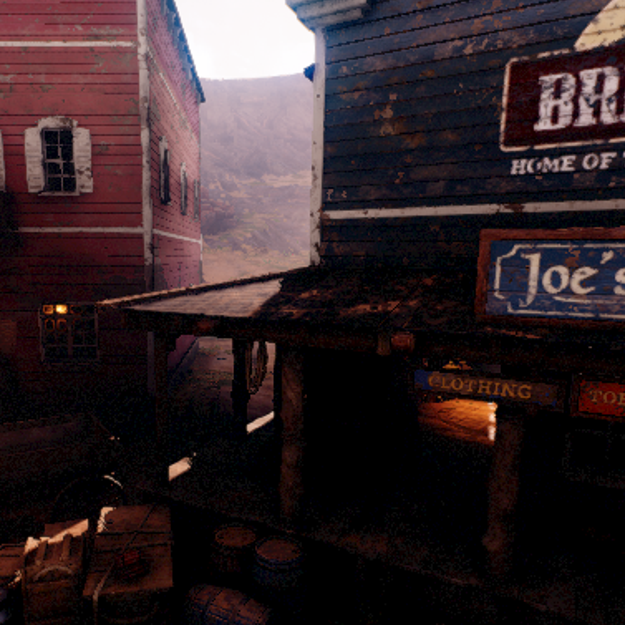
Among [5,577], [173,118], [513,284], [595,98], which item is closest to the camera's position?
[513,284]

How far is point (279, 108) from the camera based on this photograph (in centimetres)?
6787

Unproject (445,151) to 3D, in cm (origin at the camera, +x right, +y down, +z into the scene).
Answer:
(167, -208, 741)

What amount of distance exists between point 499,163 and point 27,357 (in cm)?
1088

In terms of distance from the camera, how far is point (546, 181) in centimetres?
699

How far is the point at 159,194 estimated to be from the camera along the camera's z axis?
1329 cm

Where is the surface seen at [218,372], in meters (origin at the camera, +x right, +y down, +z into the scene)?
(-3.74, 2.32, 19.91)

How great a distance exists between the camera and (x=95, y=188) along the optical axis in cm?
1188

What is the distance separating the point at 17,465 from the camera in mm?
7015

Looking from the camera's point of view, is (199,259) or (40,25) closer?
(40,25)

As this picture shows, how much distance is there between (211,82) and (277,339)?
70622 millimetres

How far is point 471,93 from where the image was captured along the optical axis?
7238 mm

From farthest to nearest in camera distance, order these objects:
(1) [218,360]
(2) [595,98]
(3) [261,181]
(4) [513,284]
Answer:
(3) [261,181] > (1) [218,360] > (2) [595,98] > (4) [513,284]

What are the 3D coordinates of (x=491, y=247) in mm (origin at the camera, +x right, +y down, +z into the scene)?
(1651, -593, 5372)

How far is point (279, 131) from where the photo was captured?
65.8 meters

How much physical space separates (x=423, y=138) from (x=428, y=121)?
0.21 meters

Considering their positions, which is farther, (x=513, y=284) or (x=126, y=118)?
(x=126, y=118)

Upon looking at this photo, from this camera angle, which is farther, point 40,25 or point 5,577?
point 40,25

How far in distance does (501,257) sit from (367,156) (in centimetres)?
317

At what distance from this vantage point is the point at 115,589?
541 centimetres

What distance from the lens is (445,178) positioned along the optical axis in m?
7.43

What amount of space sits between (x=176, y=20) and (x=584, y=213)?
13286 mm

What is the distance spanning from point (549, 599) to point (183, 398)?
29.9 ft
